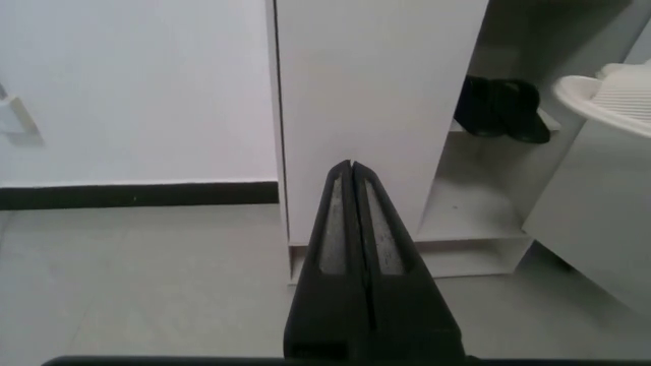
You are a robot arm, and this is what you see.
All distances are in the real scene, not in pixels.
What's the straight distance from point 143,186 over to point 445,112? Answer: 701 millimetres
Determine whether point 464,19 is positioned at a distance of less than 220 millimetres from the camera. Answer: No
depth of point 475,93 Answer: 596 millimetres
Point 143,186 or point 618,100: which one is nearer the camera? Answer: Point 618,100
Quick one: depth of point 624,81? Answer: 256 millimetres
